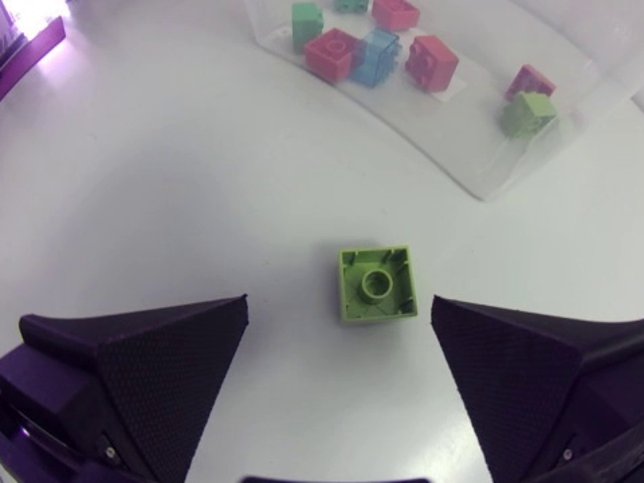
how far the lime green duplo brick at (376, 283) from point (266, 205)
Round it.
0.07m.
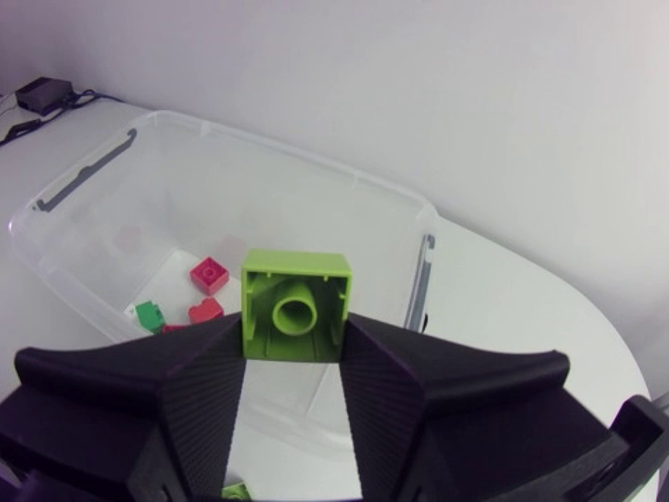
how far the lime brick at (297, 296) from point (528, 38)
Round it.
0.43m.
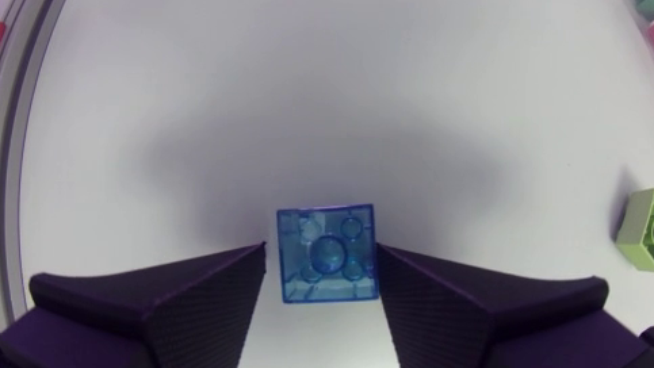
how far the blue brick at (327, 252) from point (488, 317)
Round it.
0.06m.
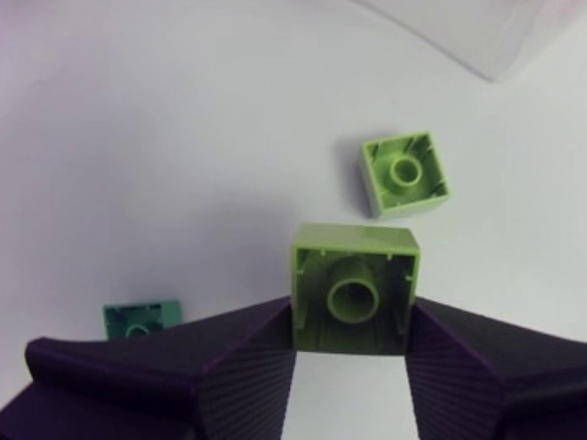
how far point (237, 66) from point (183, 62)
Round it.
0.03m.
